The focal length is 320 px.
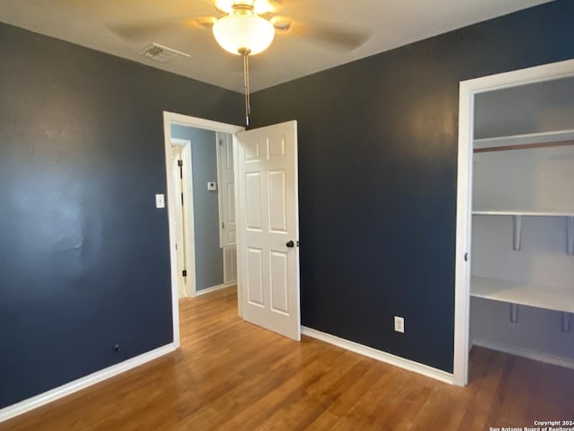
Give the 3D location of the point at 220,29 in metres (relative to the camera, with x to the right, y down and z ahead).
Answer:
(-0.33, -0.91, 1.58)

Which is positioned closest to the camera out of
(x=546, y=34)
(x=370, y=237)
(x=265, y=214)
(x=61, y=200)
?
(x=546, y=34)

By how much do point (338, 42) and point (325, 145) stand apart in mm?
853

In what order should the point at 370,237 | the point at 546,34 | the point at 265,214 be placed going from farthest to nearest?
the point at 265,214 > the point at 370,237 > the point at 546,34

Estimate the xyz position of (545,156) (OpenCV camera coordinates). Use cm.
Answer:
(197, -45, 244)

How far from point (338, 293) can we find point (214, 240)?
234 cm

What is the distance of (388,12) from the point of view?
6.38 feet

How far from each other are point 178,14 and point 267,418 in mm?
2519

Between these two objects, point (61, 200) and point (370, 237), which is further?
point (370, 237)

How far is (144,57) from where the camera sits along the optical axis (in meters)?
2.52

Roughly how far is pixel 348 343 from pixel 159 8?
2.85m

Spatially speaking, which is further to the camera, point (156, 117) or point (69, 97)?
point (156, 117)

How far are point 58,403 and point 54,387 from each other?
0.37 feet

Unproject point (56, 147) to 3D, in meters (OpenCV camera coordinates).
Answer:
(-1.61, -0.48, 2.25)

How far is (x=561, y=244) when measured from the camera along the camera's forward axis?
2414 millimetres

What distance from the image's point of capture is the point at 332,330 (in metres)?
2.98

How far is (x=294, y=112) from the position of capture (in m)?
3.13

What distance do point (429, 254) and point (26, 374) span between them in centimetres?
290

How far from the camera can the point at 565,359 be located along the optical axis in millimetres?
2445

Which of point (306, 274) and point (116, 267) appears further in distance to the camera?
point (306, 274)

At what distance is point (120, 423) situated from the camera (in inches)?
78.5

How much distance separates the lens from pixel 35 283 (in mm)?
2165

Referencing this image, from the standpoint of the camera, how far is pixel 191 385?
2.36 m
